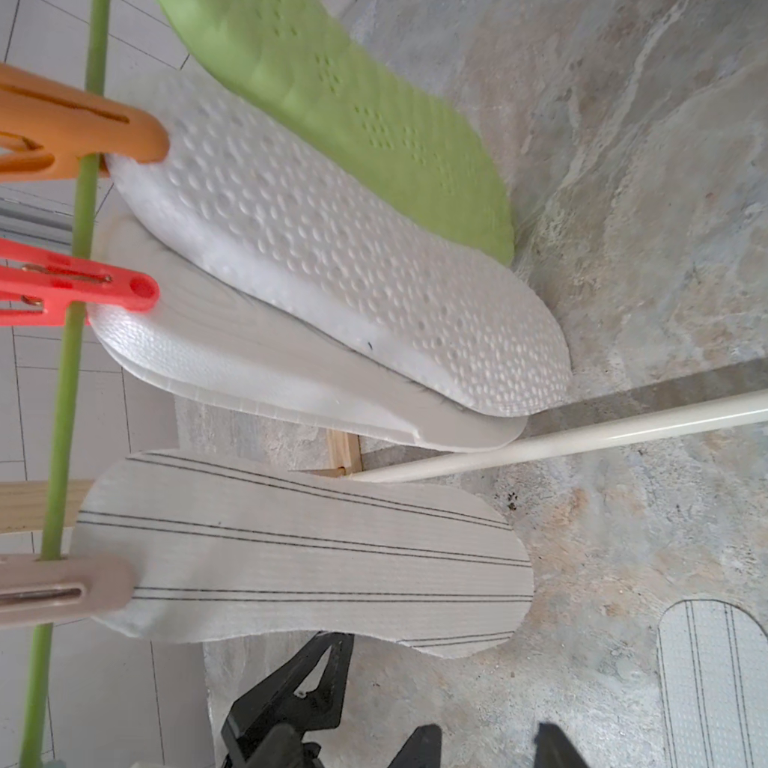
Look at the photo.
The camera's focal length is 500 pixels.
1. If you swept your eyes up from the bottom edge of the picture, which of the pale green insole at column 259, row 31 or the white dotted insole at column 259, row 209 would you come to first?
The white dotted insole.
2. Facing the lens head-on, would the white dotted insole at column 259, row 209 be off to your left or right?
Right.
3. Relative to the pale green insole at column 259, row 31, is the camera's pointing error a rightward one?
Yes.
